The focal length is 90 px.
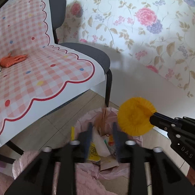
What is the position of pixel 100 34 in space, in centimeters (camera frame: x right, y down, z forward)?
(1.4, -38.9, 48.0)

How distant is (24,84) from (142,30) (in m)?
0.52

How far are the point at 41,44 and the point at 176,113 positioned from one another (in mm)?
882

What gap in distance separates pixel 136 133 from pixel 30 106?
0.629 ft

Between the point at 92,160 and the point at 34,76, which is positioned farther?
the point at 92,160

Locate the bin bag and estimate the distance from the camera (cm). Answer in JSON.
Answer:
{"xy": [108, 114], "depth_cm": 37.1}

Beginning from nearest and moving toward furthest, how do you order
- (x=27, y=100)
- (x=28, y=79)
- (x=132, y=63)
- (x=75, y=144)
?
(x=75, y=144)
(x=27, y=100)
(x=28, y=79)
(x=132, y=63)

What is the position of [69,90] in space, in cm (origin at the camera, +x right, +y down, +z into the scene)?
(-5.5, -1.4, 17.5)

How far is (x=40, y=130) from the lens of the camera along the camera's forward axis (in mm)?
523

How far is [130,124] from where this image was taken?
15.0 cm

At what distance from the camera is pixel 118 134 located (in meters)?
0.09

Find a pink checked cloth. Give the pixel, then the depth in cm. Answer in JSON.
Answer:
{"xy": [26, 72], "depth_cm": 18.7}

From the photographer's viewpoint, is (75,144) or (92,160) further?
(92,160)

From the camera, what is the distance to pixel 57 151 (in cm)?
6.7

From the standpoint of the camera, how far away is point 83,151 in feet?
0.22

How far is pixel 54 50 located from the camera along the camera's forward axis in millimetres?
296

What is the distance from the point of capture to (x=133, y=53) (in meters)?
0.44

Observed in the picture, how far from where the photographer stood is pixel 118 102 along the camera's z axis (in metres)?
0.72

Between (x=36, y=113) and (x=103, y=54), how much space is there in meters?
0.26

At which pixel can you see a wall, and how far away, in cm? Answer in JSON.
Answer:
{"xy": [153, 37], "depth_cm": 31.9}
